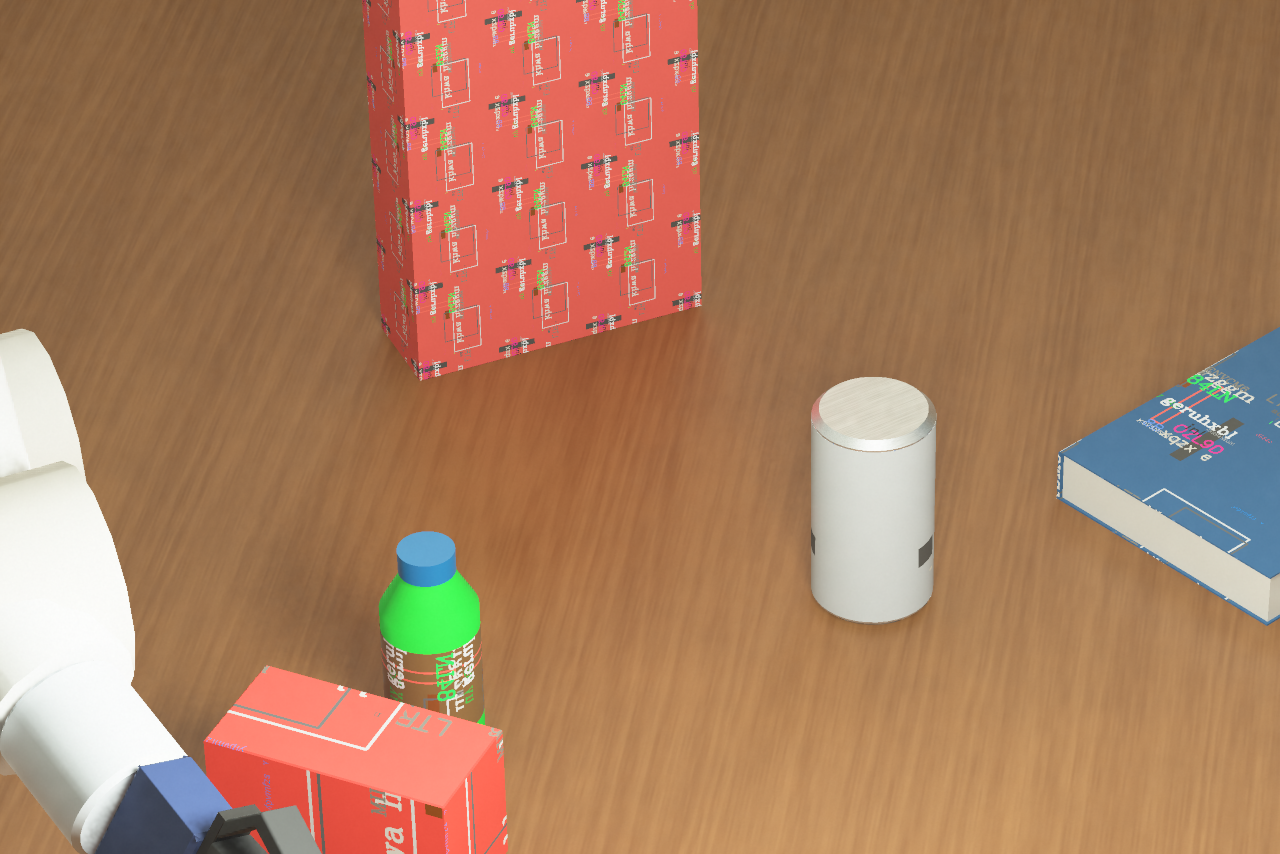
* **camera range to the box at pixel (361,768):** 244 cm
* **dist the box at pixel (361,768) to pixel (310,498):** 35 cm
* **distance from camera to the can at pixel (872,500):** 260 cm
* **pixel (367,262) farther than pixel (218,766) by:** 48 cm
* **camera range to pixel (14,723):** 222 cm
